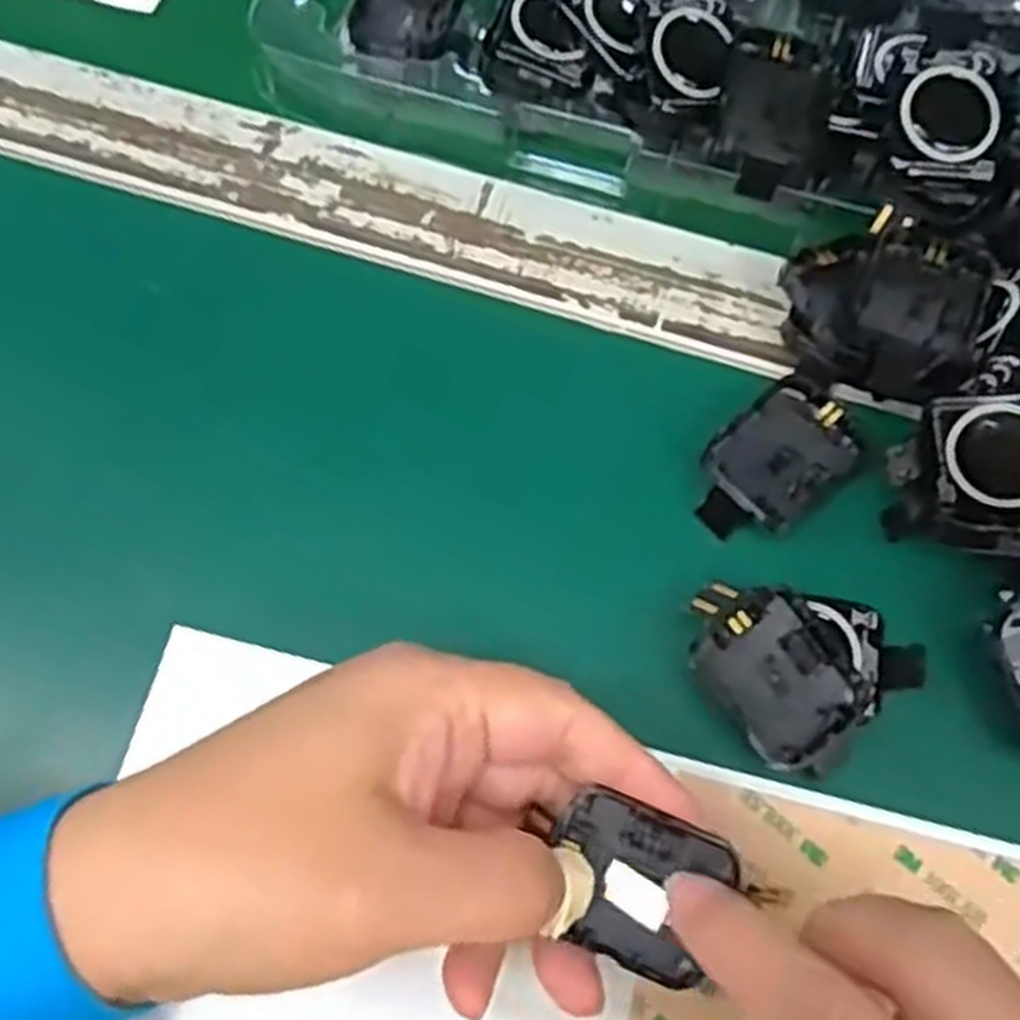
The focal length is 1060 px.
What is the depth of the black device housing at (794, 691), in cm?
27.5
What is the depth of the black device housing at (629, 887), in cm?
24.1
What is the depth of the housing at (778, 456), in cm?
29.9
